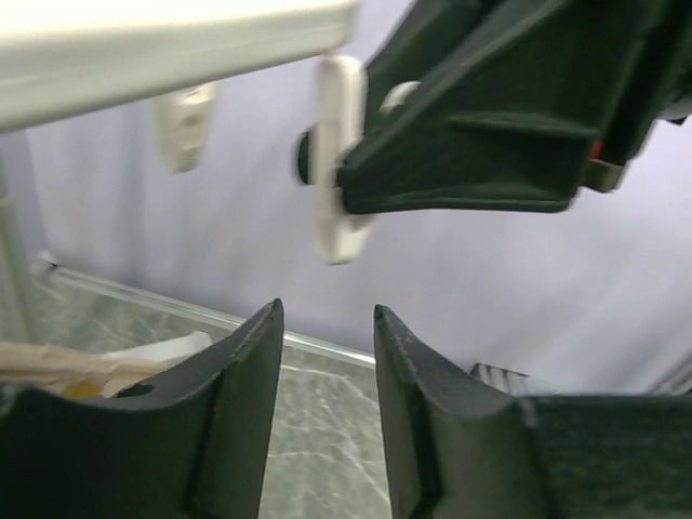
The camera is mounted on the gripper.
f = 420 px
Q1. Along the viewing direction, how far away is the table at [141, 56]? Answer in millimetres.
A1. approx. 59 millimetres

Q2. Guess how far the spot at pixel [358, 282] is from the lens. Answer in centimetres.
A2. approx. 62.2 centimetres

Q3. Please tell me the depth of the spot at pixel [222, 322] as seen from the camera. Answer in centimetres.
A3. approx. 62.5 centimetres

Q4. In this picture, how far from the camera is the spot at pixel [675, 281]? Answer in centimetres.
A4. approx. 58.3 centimetres

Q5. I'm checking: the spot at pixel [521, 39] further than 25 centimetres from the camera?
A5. no

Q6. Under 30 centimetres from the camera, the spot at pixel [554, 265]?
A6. no

